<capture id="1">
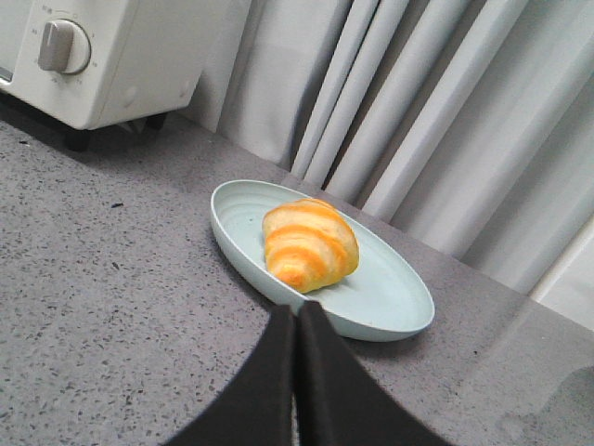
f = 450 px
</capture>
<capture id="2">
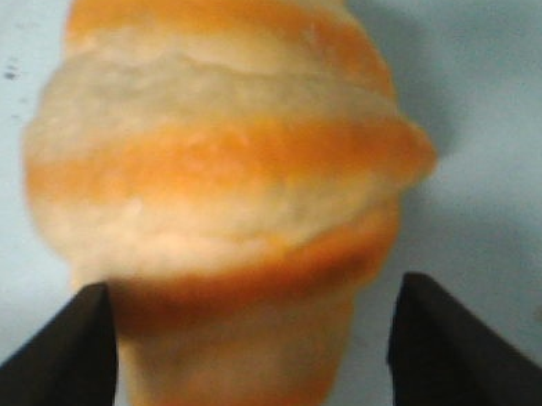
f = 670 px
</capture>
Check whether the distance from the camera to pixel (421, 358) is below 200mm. Yep
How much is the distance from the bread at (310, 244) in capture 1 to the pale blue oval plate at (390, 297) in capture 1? 112mm
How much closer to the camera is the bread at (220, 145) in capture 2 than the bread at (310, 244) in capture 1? 219mm
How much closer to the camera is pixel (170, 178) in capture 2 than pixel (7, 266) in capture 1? 111mm
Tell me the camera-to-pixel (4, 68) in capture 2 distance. 176mm
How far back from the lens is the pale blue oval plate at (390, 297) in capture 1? 406mm
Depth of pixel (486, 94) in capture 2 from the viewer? 175mm
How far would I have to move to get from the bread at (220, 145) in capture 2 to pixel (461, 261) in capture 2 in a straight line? 78mm
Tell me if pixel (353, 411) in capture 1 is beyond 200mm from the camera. Nope
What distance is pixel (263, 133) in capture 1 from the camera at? 639mm
